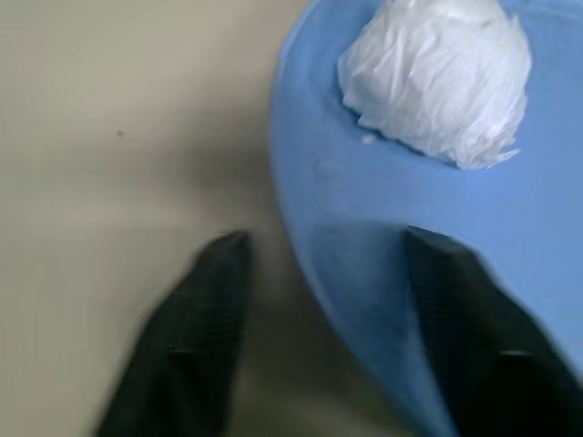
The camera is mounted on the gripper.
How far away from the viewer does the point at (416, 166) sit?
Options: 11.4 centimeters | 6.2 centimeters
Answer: 11.4 centimeters
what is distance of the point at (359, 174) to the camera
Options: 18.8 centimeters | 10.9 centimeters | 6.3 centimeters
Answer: 10.9 centimeters
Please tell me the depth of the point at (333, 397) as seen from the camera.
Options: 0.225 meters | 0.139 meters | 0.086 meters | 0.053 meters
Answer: 0.086 meters
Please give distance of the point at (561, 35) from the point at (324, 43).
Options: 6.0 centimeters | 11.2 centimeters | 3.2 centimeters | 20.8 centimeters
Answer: 11.2 centimeters
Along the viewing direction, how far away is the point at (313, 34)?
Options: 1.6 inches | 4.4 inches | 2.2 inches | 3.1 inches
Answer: 4.4 inches
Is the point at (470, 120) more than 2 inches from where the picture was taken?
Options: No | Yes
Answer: Yes
